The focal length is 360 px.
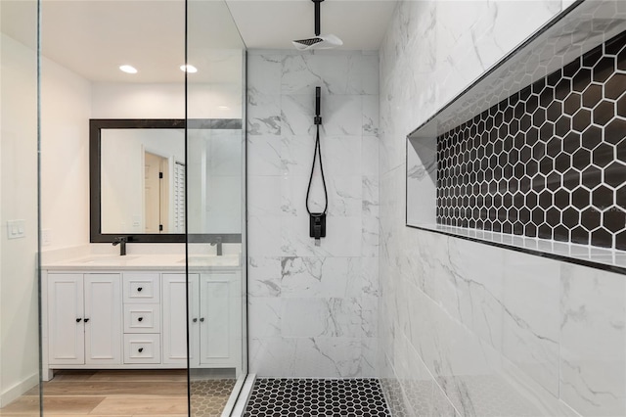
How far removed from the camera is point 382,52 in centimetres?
251

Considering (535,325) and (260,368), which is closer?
(535,325)

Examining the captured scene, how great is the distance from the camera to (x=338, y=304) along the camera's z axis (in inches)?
105

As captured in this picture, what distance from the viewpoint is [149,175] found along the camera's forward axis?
10.8 ft

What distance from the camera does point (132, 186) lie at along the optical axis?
10.9ft

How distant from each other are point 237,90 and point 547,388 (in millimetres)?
2216

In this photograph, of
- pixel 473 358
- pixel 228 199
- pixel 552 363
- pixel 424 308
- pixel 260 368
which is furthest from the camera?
pixel 260 368

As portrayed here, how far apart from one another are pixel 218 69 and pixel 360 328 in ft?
6.51

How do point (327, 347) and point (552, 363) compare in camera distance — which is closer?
point (552, 363)

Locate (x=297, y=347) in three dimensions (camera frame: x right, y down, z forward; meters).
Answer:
(-0.11, 1.03, 2.67)

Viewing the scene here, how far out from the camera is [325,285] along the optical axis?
267 centimetres

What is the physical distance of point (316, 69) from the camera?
2680 millimetres

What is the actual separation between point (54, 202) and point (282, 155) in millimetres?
2012

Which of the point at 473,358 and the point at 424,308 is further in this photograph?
the point at 424,308

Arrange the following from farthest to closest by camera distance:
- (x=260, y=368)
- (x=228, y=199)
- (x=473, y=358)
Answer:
1. (x=260, y=368)
2. (x=228, y=199)
3. (x=473, y=358)

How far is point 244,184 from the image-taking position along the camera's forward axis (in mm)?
2590

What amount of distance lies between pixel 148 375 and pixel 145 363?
14 cm

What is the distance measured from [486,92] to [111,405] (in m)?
2.91

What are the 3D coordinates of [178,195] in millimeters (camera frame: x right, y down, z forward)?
(-1246, -122, 3336)

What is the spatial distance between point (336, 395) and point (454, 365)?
1419 millimetres

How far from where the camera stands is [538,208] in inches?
38.7

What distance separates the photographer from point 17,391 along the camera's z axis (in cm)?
103

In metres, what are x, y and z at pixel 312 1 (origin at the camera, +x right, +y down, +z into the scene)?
(0.00, -1.17, 2.04)
